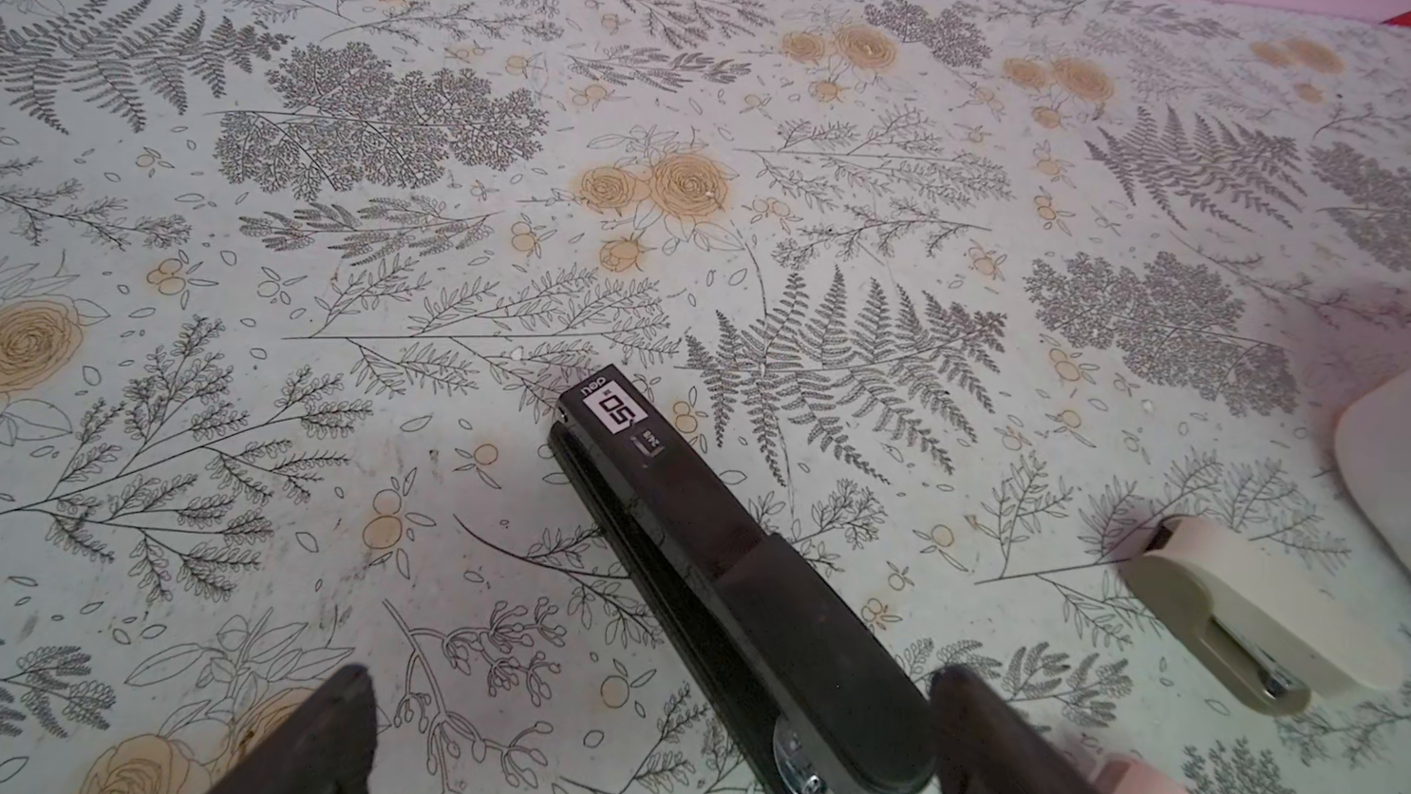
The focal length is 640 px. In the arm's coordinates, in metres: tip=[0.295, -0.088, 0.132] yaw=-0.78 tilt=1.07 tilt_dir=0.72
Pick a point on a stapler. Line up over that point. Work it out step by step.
Stapler: at (720, 585)
Where the gripper would land: (605, 754)
Error right in the picture ≈ 0.028 m
Error up in the picture ≈ 0.035 m
Picture right, in the arm's axes = (cos(yaw), sin(yaw)) = (cos(-0.78), sin(-0.78)) = (0.711, -0.703)
Picture up, in the arm's axes = (-sin(yaw), cos(yaw)) = (0.703, 0.711)
Move = error right × picture right + error up × picture up = 0.028 × (0.711, -0.703) + 0.035 × (0.703, 0.711) = (0.045, 0.005) m
New position = tip + move = (0.295, -0.088) + (0.045, 0.005) = (0.340, -0.083) m
Distance to move = √(0.045² + 0.005²) = 0.045 m
Lined up before the move (within 0.02 m)? 0.045 ≥ 0.02, so no
